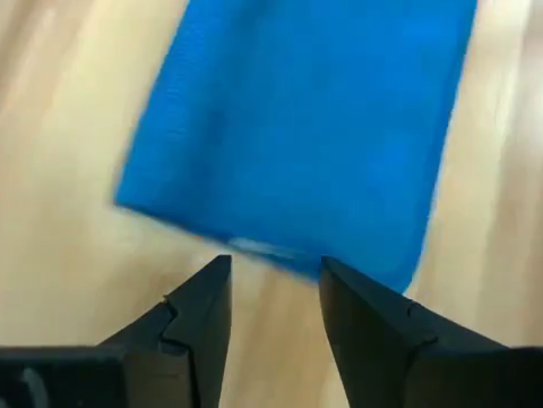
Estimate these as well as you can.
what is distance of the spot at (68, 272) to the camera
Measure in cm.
Somewhere near 10.3 centimeters.
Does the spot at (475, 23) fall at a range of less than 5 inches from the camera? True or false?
False
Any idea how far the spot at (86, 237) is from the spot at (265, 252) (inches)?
Straight line: 2.4 inches.
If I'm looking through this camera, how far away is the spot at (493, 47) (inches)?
Estimated at 8.6 inches.
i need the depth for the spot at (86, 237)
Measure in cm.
It's 10.5 centimeters away.
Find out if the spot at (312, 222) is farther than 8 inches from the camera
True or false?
False
